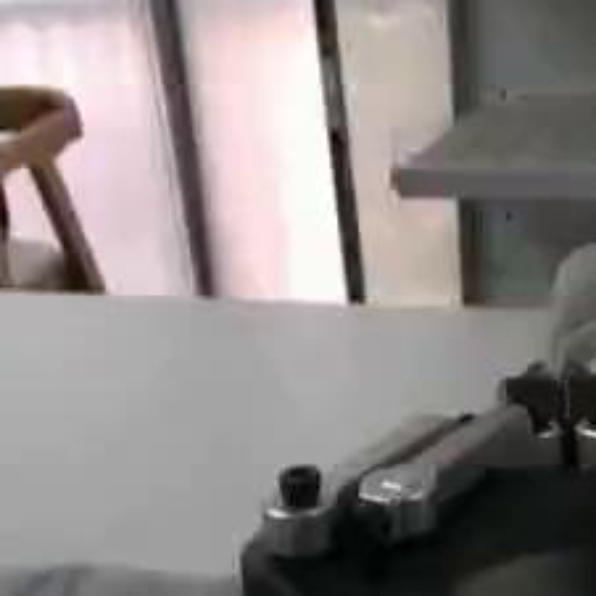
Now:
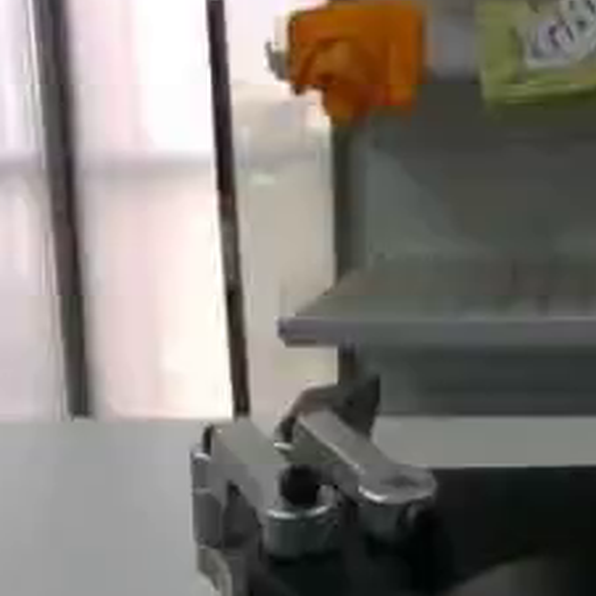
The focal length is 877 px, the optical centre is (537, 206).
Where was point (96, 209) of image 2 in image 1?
[200, 42]
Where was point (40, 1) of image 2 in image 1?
out of view
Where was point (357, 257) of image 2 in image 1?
[477, 94]
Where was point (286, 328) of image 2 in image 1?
[398, 177]
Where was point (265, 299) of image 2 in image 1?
[373, 144]
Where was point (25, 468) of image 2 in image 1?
[65, 371]
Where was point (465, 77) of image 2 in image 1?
out of view
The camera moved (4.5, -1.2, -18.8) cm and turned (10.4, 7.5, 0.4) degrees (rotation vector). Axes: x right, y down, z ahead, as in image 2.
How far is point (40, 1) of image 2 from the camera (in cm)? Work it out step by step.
Match in image 1: out of view, so can't triangulate
Depth ≈ 182.7 cm
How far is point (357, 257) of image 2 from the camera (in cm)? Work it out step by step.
Match in image 1: (477, 94)
Lens distortion: small
Corrected for the turn = (477, 94) rotated by (-10.4, -7.5, -0.4) degrees = (360, 254)
Disparity in x = 360 - 357 = 3 px, too small to triangulate
Depth ≈ 157.5 cm
